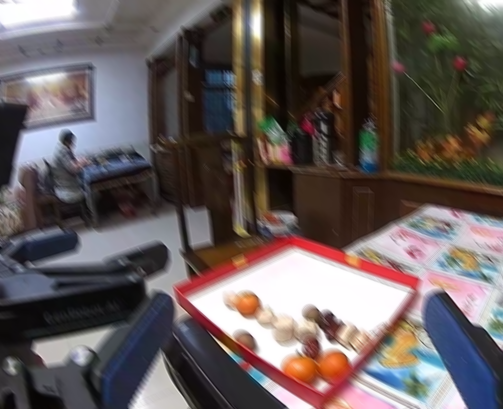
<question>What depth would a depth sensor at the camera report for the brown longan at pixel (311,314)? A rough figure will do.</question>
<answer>341 mm.</answer>
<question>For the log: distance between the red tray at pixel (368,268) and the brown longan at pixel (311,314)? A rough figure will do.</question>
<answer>160 mm.</answer>
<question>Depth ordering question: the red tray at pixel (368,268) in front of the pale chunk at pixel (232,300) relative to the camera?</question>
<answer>Nope.</answer>
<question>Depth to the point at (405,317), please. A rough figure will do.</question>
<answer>341 mm.</answer>
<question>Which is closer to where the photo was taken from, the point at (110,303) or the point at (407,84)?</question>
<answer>The point at (110,303).</answer>
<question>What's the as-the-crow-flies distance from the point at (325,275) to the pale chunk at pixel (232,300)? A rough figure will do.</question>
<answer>168 mm.</answer>
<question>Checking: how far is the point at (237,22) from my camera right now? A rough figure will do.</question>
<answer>2305 mm.</answer>
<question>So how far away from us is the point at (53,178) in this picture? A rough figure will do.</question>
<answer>3283 mm.</answer>
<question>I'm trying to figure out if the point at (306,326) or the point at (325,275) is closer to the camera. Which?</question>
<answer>The point at (306,326).</answer>
